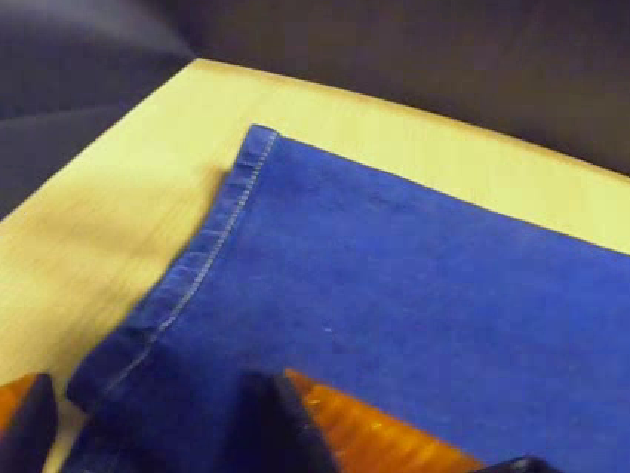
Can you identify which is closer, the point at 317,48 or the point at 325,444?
the point at 325,444

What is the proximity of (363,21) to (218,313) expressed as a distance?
213 mm

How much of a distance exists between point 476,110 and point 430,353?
0.672 ft

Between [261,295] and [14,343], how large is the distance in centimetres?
11.5

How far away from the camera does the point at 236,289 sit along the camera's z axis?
213 mm

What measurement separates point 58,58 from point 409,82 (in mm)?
261

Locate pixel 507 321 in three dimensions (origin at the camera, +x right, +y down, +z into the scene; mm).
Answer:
(103, 50, 232)

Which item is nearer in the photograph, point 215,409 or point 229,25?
point 215,409

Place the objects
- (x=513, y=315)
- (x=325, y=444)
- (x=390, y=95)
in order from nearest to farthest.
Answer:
1. (x=325, y=444)
2. (x=513, y=315)
3. (x=390, y=95)

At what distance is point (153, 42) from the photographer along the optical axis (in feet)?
1.009

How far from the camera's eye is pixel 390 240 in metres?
0.249

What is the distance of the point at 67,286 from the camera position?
0.662 feet

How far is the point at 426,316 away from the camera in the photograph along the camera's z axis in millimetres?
225

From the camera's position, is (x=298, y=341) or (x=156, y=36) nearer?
(x=298, y=341)

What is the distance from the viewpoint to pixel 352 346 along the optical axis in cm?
20.7

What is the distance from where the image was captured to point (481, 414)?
196 mm

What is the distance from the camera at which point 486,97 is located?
30.8cm

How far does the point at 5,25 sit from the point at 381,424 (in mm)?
357

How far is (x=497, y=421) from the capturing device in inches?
7.64

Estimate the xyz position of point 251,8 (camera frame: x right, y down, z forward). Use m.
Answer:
(-0.033, -0.166, 0.272)

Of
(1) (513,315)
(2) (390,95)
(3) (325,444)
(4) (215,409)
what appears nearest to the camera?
(3) (325,444)

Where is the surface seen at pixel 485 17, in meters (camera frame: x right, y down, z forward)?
(0.112, -0.138, 0.244)

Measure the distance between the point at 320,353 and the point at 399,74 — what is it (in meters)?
0.216
